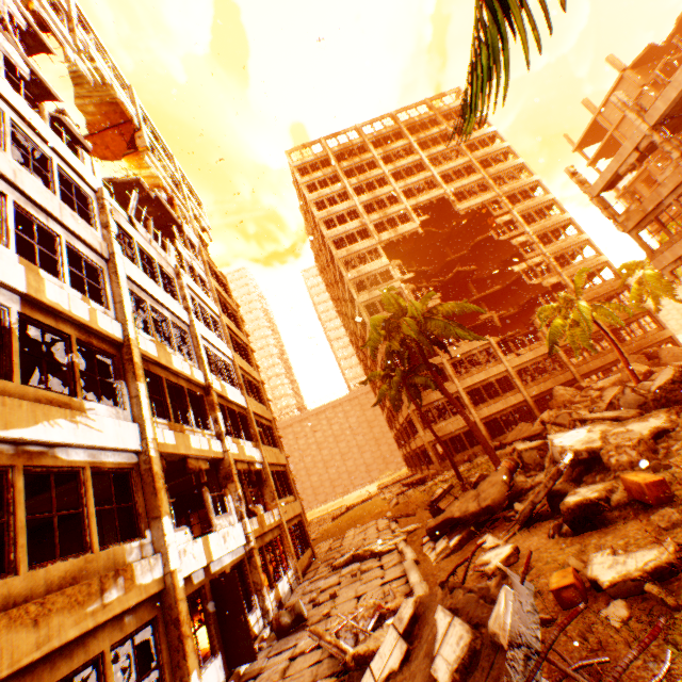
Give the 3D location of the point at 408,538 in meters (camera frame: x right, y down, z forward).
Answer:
(3.06, 8.93, 15.40)

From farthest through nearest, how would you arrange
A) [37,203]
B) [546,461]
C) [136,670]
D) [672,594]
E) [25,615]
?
1. [546,461]
2. [37,203]
3. [136,670]
4. [25,615]
5. [672,594]

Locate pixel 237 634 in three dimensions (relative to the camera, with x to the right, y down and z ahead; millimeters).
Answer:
(-2595, 7331, 8516)

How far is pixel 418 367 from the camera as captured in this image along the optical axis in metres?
21.1

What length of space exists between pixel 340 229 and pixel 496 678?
3940 centimetres

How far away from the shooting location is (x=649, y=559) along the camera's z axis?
172 inches

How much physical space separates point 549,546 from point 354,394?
70.8 m

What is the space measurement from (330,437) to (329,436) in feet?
1.07

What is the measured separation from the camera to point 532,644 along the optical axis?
279 cm

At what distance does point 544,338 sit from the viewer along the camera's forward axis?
3250 centimetres

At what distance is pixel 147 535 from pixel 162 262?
37.8 ft

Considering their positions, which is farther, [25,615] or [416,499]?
[416,499]

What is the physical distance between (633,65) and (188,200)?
5027cm

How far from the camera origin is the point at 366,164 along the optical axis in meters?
43.5

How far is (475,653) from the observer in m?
3.00

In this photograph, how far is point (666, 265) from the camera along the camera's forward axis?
795 inches

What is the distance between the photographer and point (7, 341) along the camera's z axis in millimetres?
6109

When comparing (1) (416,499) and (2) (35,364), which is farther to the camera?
(1) (416,499)

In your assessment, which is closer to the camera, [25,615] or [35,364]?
[25,615]

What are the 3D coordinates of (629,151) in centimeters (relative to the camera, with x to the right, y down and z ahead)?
(1659, -1089, 1962)

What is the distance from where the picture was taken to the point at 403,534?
15992mm

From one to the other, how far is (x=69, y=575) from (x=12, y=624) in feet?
3.75

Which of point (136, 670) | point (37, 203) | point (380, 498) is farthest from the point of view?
point (380, 498)
